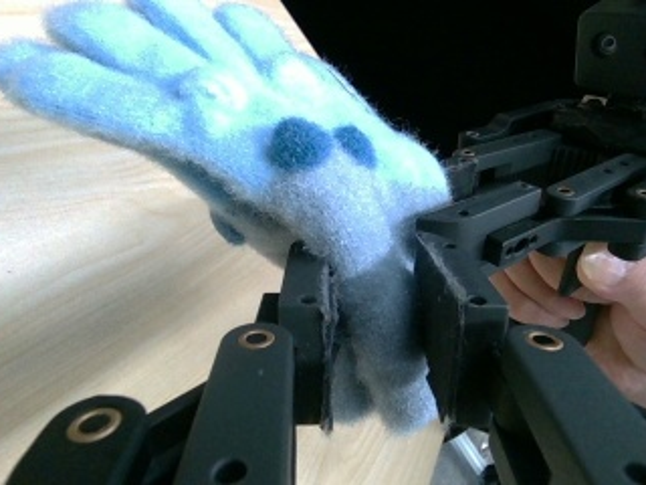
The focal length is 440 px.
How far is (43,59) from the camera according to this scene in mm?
82

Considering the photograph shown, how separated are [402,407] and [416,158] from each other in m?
0.06

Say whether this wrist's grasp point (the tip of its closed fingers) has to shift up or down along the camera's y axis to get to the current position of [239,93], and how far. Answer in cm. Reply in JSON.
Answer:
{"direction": "up", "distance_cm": 3.8}

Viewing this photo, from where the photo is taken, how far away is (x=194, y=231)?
0.815 ft

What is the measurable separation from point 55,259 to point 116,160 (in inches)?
2.65

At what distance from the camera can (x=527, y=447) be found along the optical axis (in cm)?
5.9

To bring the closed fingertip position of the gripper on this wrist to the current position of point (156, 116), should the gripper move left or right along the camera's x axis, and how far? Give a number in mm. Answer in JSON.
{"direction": "left", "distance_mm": 44}

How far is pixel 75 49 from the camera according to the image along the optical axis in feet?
0.29

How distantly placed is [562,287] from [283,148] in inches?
5.22

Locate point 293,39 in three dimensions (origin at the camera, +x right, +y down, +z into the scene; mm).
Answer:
(-30, -211, 455)

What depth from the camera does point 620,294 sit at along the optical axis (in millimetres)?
157

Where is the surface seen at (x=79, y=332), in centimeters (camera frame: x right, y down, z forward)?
(-10.0, 3.7, 18.2)

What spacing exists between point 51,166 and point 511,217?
0.655 feet

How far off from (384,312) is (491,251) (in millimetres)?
39

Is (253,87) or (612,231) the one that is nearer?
(253,87)

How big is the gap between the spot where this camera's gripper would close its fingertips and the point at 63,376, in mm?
134

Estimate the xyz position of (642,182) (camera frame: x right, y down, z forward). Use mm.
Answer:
(100, -19, 133)

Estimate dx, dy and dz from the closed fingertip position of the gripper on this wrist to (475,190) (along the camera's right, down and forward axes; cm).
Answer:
(4.5, -2.7, 5.0)

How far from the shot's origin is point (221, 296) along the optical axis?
0.24 m

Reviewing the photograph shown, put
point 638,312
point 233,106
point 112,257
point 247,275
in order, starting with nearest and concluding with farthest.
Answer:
point 233,106, point 638,312, point 112,257, point 247,275

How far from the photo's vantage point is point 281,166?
9.0 centimetres

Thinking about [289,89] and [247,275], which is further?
[247,275]

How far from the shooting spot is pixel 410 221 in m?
0.11

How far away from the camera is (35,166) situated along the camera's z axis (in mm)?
200

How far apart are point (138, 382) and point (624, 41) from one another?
0.23m

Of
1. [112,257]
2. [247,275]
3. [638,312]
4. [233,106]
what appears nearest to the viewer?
[233,106]

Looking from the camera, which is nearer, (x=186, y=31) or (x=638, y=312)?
(x=186, y=31)
